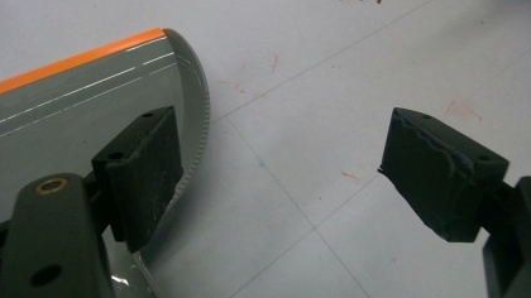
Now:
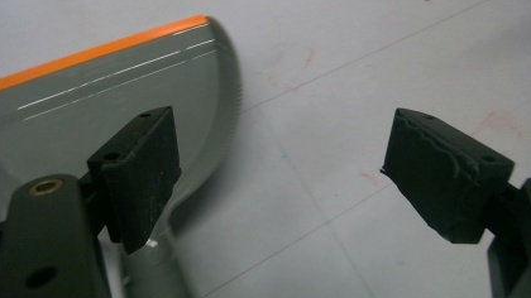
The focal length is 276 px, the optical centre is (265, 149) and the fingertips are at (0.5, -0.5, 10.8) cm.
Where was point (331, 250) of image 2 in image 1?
[323, 257]
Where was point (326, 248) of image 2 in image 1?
[317, 255]
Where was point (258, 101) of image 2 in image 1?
[227, 111]
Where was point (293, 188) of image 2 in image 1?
[275, 197]
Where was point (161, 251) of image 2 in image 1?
[134, 286]
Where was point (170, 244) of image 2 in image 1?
[145, 275]
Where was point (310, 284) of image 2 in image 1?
[305, 297]
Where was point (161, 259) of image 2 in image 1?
[136, 294]
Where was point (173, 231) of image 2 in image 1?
[146, 264]
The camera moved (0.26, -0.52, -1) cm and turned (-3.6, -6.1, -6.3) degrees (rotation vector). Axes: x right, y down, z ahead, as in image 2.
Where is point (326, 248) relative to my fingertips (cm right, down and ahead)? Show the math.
Same point in image 1: (317, 255)
Lens distortion: small
Corrected for the turn = (317, 255) rotated by (3.6, 6.1, 6.3) degrees = (335, 244)
Disparity in x = 335 − 326 = 9 px, too small to triangulate
Estimated depth ≈ 16.0 cm
Right of the camera = (x − centre x) × depth / focal length = (326 − 265) × 16.0 / 276 = 3.5 cm
Down from the camera = (y − centre y) × depth / focal length = (248 − 149) × 16.0 / 276 = 5.7 cm
Offset = (right, down, depth) − fingertips = (3.5, 5.7, 16.0) − (0.5, -0.5, 10.8) = (3.0, 6.2, 5.2) cm
Between the fingers? no
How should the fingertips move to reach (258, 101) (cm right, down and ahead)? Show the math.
Same point in image 1: (227, 111)
Lens distortion: small
Corrected for the turn = (227, 111) rotated by (3.6, 6.1, 6.3) degrees = (262, 91)
Disparity in y = 91 − 101 = -10 px
Pixels from centre = 91 − 149 = -58 px
Depth = (focal length × move down − pixels from centre × move ahead) / disparity = (276 × (-0.52) − (-58) × (-1)) / (-10) = (-143.52 − 58) / (-10) = -201.52 / (-10) = 20.2 cm
Right of the camera = (x − centre x) × depth / focal length = (258 − 265) × 20.2 / 276 = -0.5 cm
Down from the camera = (y − centre y) × depth / focal length = (101 − 149) × 20.2 / 276 = -3.5 cm
Offset = (right, down, depth) − fingertips = (-0.5, -3.5, 20.2) − (0.5, -0.5, 10.8) = (-1.0, -3.0, 9.4) cm
Between the fingers? no
